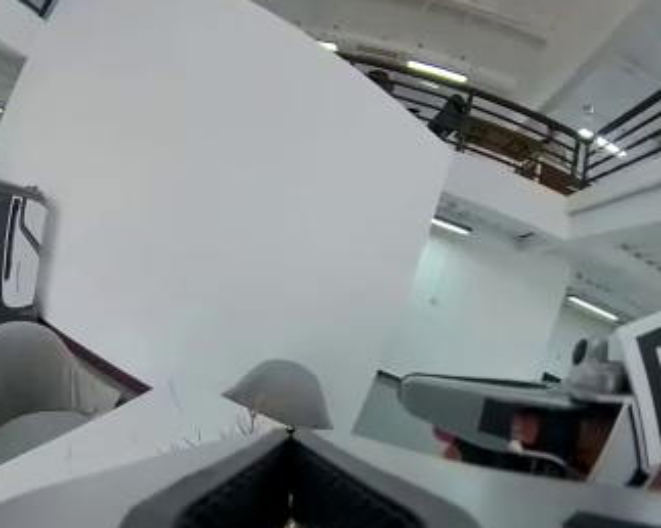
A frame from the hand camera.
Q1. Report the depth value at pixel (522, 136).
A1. 3.15 m

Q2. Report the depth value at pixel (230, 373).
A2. 1.69 m

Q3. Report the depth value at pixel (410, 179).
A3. 1.63 m

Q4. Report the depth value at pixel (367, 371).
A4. 1.62 m

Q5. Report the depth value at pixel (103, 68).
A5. 1.84 m

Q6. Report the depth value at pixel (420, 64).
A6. 5.29 m

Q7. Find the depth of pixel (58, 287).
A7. 1.79 m

